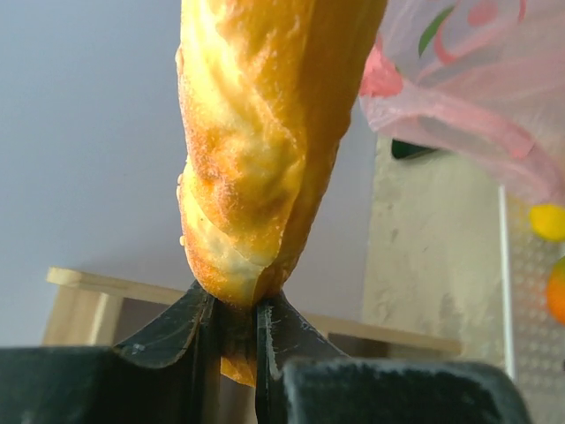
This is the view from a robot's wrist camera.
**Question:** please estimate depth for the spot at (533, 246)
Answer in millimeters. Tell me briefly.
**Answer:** About 391 millimeters from the camera.

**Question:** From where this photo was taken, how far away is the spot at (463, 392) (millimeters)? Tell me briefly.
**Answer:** 32 millimeters, roughly.

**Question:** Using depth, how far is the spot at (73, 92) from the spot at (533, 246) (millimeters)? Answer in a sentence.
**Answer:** That's roughly 603 millimeters.

